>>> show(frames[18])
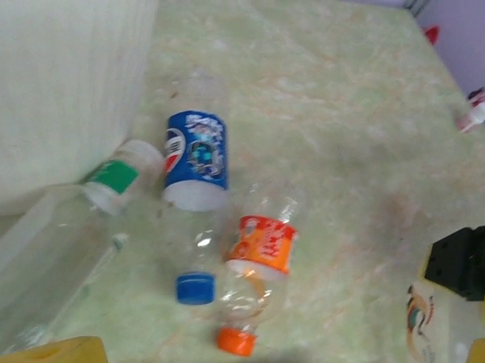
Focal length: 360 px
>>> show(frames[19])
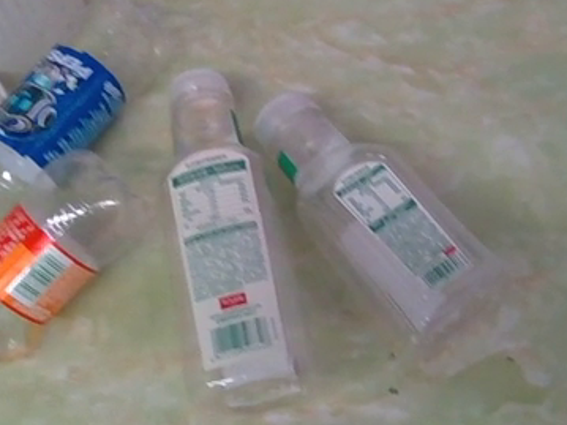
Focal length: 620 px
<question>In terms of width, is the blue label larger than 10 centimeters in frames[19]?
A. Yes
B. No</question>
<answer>B.</answer>
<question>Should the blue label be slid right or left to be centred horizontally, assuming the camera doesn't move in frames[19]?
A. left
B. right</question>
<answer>B.</answer>
